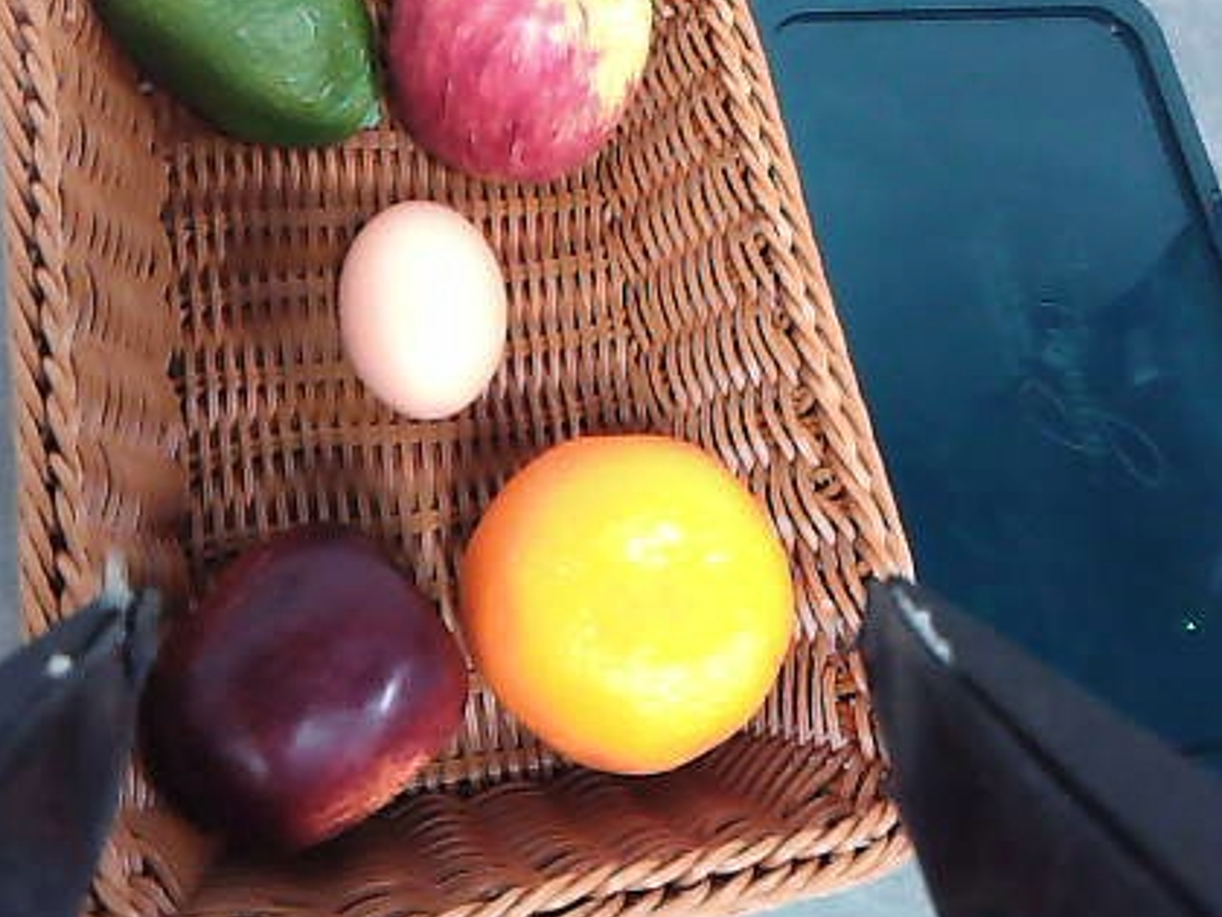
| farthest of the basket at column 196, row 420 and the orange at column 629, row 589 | The basket |
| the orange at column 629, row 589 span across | 74 millimeters |
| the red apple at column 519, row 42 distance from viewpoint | 329 millimeters |
